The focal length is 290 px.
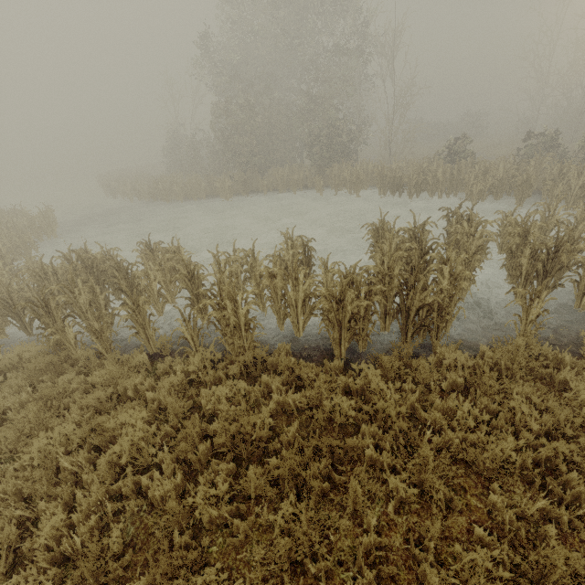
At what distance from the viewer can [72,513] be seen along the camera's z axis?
405 centimetres

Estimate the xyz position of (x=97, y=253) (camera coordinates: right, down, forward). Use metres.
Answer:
(-6.18, -1.23, 9.27)

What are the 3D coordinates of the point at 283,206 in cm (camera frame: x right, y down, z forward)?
(-57, -569, 1927)

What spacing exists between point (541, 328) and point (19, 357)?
1138 centimetres

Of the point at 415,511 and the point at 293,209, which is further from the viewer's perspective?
the point at 293,209

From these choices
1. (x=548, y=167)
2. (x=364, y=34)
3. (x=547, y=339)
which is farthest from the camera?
(x=364, y=34)

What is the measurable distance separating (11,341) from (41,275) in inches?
78.8

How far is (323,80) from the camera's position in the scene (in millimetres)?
22531

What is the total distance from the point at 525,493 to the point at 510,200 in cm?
1524

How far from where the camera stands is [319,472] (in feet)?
12.9

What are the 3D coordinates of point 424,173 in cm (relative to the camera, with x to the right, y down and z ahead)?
(761, -687, 1684)

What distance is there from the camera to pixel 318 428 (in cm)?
472

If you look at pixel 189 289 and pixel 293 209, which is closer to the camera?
pixel 189 289

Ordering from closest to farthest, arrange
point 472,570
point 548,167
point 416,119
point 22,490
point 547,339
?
point 472,570 → point 22,490 → point 547,339 → point 548,167 → point 416,119

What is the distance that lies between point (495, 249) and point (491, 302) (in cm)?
373

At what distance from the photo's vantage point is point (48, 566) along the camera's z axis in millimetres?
3314

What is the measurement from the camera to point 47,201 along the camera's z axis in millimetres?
34438

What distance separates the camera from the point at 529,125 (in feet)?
110

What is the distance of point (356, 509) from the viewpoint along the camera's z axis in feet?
12.1

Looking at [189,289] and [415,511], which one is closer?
[415,511]

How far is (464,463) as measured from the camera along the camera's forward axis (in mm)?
4051

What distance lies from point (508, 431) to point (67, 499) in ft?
19.9

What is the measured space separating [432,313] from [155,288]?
698cm
